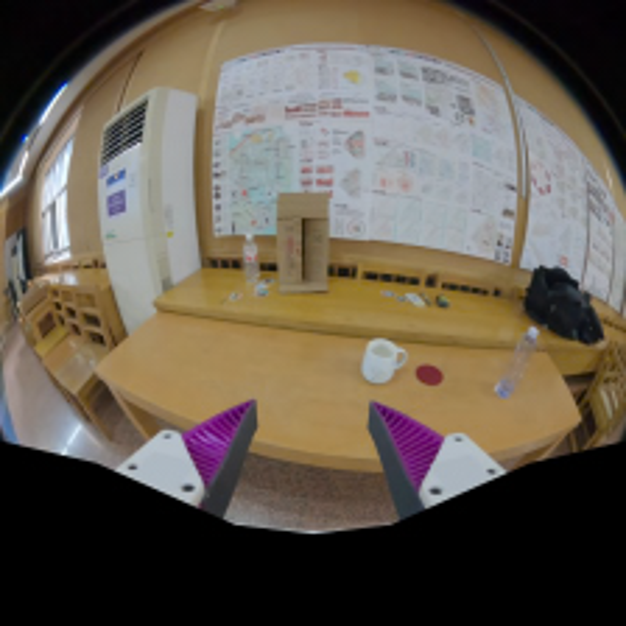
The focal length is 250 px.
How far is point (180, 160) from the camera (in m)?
0.904
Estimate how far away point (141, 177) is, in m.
0.748
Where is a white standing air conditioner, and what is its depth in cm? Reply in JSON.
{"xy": [141, 191], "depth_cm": 78.0}
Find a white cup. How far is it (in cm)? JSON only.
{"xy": [381, 361], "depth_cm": 58.6}
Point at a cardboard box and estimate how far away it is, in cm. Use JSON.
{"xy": [303, 244], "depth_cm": 104.9}
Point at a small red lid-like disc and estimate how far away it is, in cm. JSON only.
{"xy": [431, 370], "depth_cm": 67.4}
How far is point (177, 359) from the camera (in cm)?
69.0
